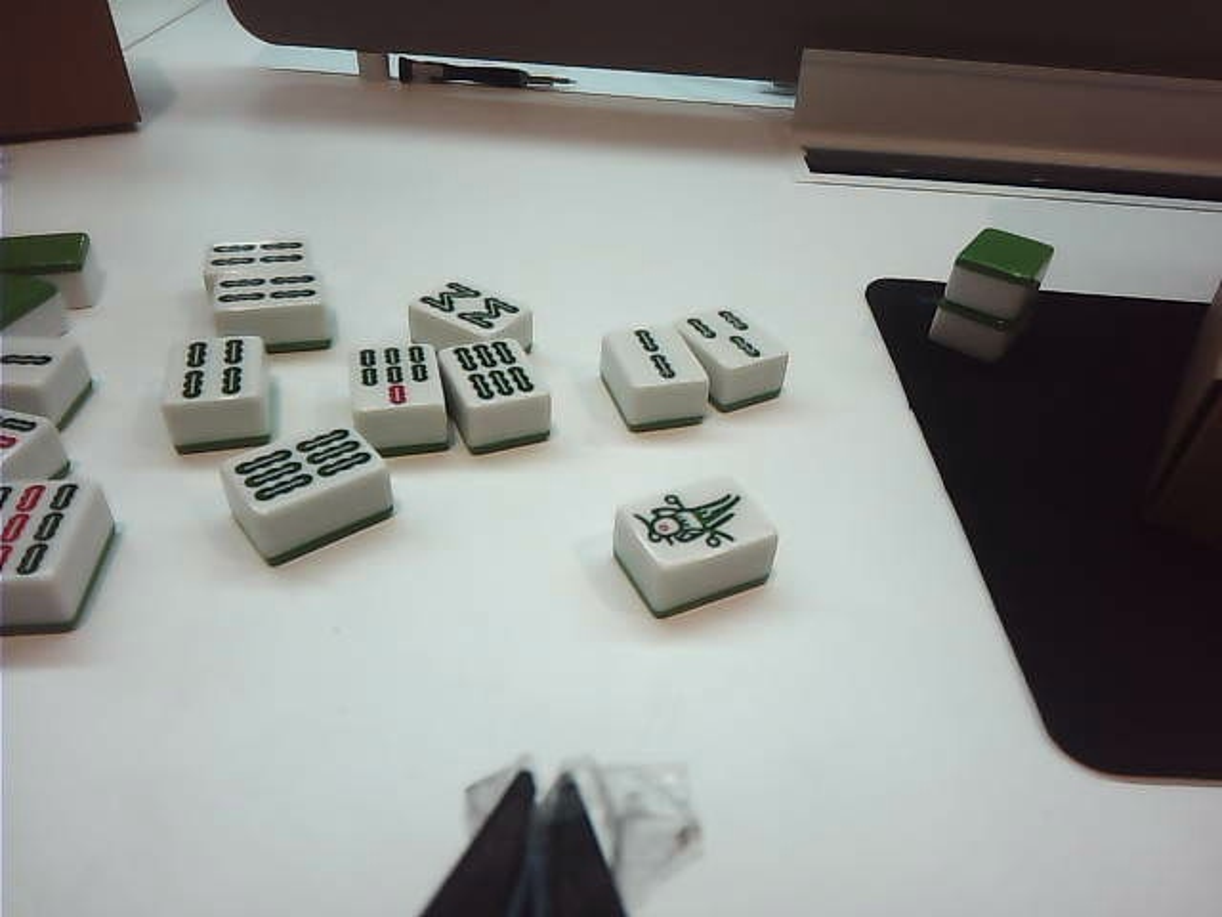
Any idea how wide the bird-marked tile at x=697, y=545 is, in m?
0.048 meters
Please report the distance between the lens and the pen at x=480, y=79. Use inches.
27.1 inches
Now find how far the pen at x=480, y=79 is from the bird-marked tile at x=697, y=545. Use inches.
21.8 inches
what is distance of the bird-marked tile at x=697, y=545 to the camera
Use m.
0.263 meters
